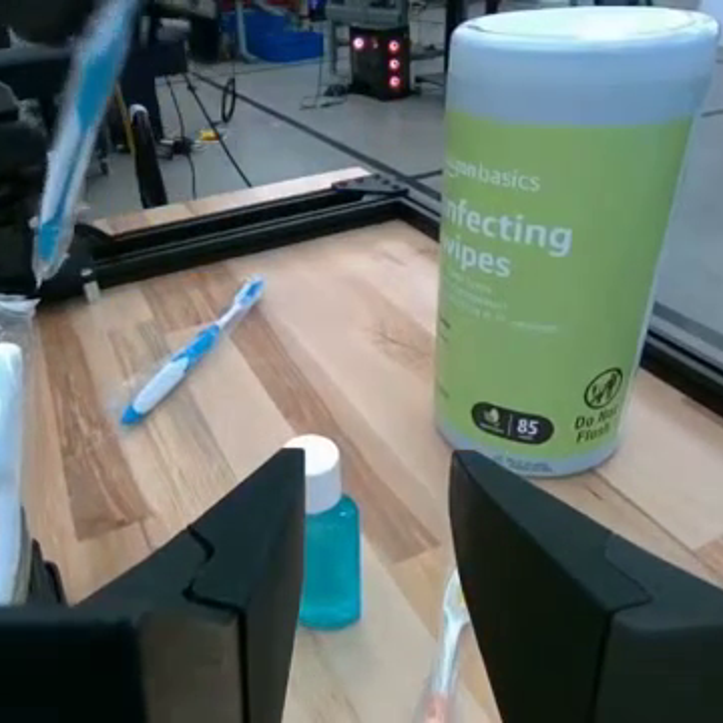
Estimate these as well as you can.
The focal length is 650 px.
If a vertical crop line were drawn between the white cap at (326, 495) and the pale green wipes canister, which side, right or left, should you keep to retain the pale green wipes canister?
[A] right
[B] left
A

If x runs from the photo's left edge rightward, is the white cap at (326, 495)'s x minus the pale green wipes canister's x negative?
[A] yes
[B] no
A

